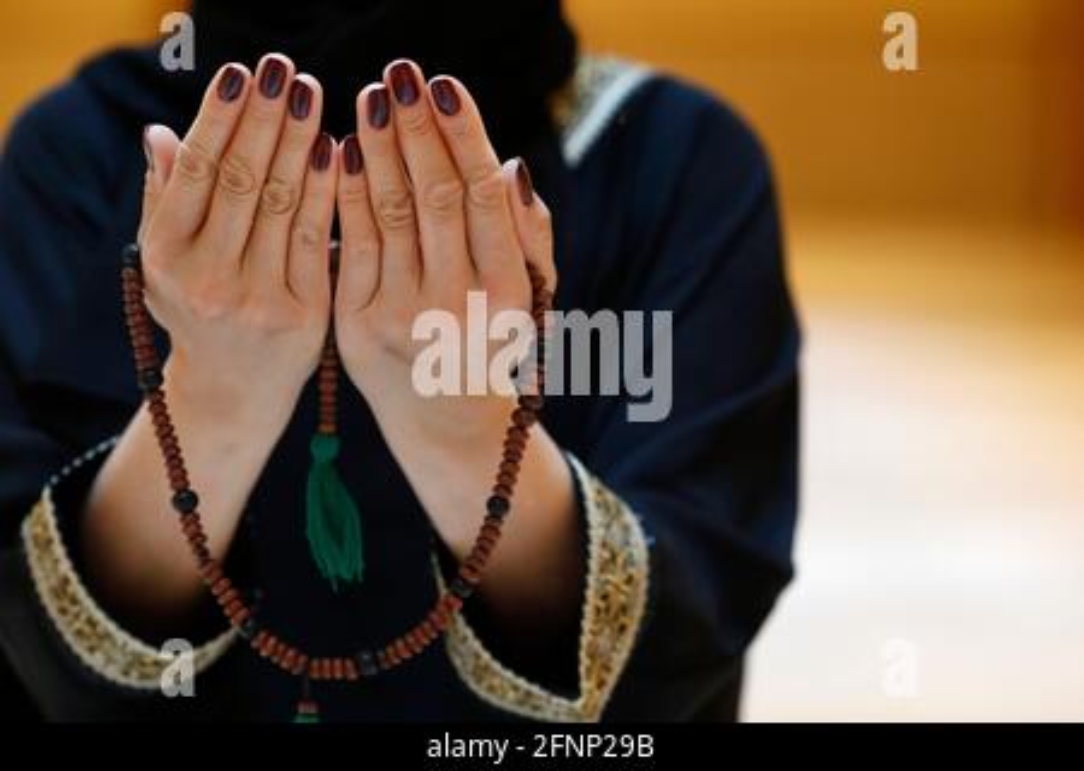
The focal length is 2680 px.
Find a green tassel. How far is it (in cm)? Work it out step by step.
Pixel: (333, 516)
Edge pixels: (319, 434), (343, 581)
Span in the image = √((343 - 319)² + (581 - 434)²) = 149 px
Actual span ≈ 6.8 cm
Depth = focal length · actual span / span in the image = 2680 · 6.8 / 149 = 122.3 cm
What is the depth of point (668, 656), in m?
1.311
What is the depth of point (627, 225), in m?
1.420
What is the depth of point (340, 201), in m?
1.078
